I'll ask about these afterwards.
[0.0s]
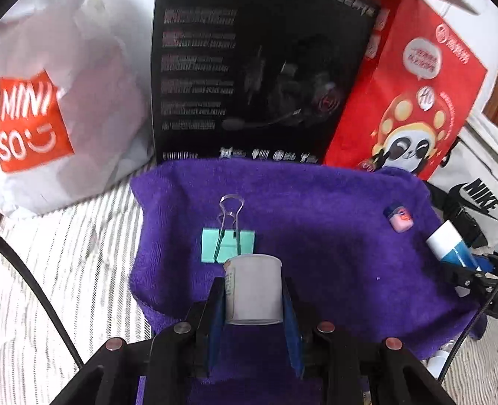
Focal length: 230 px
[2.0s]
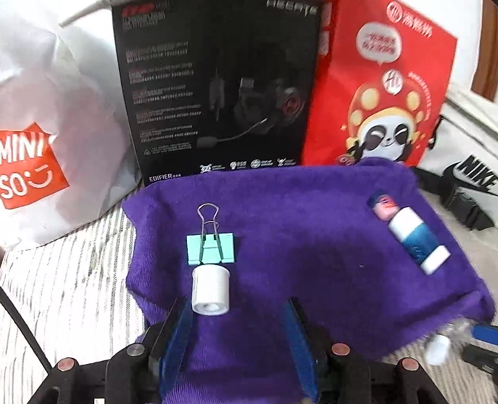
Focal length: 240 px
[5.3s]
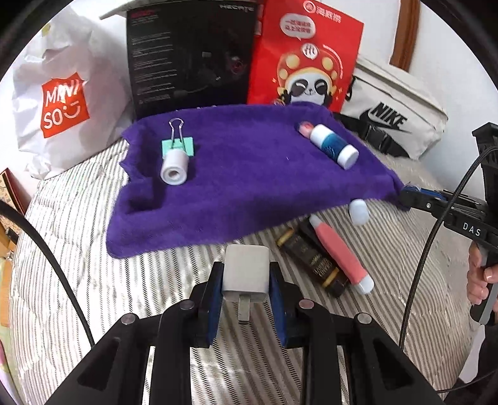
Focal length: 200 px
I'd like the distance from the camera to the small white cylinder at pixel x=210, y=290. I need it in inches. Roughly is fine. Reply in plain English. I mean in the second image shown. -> The small white cylinder at pixel x=210, y=290 has a depth from the camera of 7 inches.
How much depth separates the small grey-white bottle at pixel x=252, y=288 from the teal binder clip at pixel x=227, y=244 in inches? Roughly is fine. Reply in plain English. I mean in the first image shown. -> Compared with the small grey-white bottle at pixel x=252, y=288, the teal binder clip at pixel x=227, y=244 is farther from the lens by 3 inches.
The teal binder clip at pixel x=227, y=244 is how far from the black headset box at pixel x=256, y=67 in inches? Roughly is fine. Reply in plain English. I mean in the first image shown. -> The distance of the black headset box at pixel x=256, y=67 from the teal binder clip at pixel x=227, y=244 is about 6 inches.
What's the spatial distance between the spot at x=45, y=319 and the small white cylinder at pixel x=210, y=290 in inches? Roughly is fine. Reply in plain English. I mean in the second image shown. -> The distance of the spot at x=45, y=319 from the small white cylinder at pixel x=210, y=290 is about 7 inches.
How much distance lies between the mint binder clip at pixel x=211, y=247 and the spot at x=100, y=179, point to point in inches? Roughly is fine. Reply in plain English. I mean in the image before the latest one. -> The mint binder clip at pixel x=211, y=247 and the spot at x=100, y=179 are 6 inches apart.
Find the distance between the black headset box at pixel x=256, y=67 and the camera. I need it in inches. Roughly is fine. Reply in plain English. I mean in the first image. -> Seen from the camera, the black headset box at pixel x=256, y=67 lies at a depth of 7 inches.
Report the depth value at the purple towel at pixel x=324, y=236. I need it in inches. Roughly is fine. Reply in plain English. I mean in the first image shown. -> The distance from the camera to the purple towel at pixel x=324, y=236 is 8 inches.
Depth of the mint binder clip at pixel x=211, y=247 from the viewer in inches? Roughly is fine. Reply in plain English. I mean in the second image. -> Relative to the camera, the mint binder clip at pixel x=211, y=247 sits at a depth of 8 inches.
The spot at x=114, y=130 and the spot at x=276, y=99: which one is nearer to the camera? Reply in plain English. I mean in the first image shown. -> Checking the spot at x=114, y=130 against the spot at x=276, y=99, the one with less depth is the spot at x=114, y=130.
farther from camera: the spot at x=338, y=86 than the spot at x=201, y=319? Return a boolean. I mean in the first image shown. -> true
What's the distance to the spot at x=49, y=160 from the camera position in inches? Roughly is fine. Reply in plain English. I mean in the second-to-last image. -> The picture puts the spot at x=49, y=160 at a depth of 6 inches.
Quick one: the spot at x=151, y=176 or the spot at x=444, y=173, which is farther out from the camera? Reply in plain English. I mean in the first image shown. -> Of the spot at x=444, y=173 and the spot at x=151, y=176, the more remote from the camera is the spot at x=444, y=173.
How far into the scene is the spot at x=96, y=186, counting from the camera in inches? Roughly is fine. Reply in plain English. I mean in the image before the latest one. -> The range from the camera to the spot at x=96, y=186 is 9 inches.
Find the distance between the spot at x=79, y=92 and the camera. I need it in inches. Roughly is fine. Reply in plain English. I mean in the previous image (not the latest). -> The camera is separated from the spot at x=79, y=92 by 6 inches.
